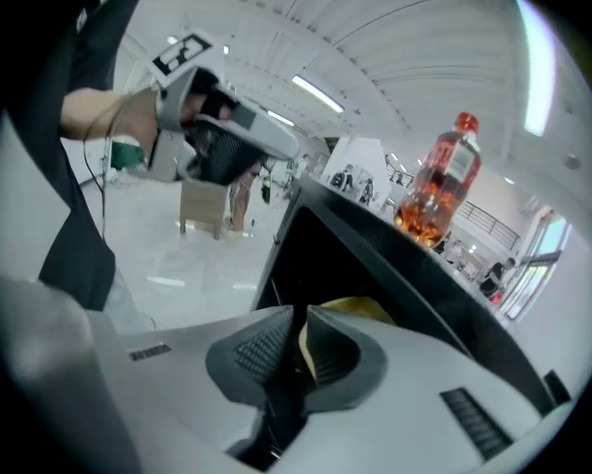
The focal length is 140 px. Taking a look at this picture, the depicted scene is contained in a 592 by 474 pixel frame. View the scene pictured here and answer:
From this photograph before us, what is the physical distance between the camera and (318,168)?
534.6cm

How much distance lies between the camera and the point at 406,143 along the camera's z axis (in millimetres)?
2441

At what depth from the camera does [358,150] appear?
4011 mm

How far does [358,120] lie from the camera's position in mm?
2724

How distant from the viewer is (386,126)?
2331 mm
